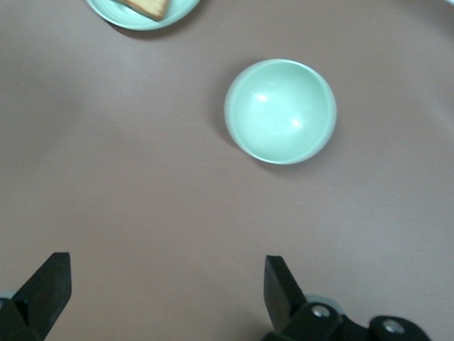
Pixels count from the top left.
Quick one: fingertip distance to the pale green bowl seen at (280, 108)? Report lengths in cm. That's about 35 cm.
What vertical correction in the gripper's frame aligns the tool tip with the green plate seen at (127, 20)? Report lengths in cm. Go 22 cm up.
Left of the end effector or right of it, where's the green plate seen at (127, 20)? My answer: left.
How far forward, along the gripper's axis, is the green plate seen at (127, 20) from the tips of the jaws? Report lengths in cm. Around 35 cm forward.
